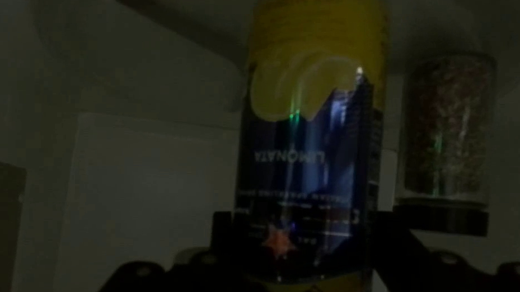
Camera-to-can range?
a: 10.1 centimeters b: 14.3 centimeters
b: 14.3 centimeters
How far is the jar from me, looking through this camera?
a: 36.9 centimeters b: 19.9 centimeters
b: 19.9 centimeters
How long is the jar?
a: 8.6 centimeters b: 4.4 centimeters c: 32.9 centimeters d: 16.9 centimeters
a: 8.6 centimeters
